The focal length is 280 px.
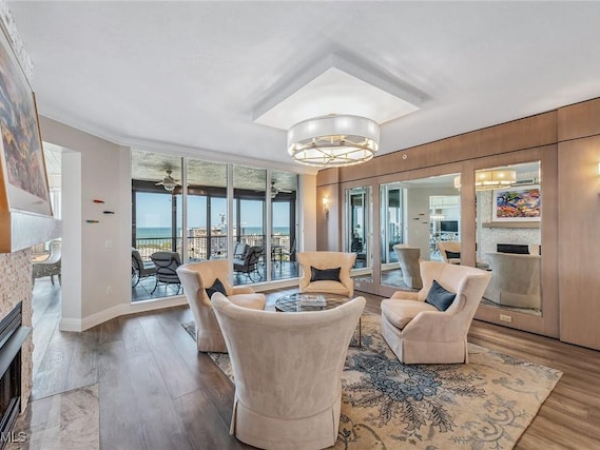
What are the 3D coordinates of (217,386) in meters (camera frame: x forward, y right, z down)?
(2.46, -0.73, 1.42)

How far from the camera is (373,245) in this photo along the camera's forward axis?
5749 millimetres

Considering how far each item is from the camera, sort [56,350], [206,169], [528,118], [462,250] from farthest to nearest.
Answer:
[206,169]
[462,250]
[528,118]
[56,350]

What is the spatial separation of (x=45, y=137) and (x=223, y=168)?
2.85 m

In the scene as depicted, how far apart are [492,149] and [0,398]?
5608 millimetres

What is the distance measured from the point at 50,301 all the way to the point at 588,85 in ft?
26.8

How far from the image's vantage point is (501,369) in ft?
9.20

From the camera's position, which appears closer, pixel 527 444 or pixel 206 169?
pixel 527 444

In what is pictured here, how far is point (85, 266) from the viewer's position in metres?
3.79

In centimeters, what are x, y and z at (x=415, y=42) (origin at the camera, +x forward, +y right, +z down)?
(208, 84, -133)

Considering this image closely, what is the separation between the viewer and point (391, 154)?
17.7 feet

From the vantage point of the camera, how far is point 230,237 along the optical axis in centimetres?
558

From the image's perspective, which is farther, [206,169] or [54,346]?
[206,169]

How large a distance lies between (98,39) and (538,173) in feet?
16.0

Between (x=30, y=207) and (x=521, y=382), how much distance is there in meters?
4.02

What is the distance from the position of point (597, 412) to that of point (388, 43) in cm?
316

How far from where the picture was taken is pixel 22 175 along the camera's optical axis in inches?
62.8

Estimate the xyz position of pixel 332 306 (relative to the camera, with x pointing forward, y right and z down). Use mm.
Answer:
(3335, 380, 959)

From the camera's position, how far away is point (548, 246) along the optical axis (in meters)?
3.62

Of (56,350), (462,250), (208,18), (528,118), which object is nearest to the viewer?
(208,18)

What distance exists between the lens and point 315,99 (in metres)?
2.74

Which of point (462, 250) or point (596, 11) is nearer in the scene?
point (596, 11)

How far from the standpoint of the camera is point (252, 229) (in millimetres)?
6311
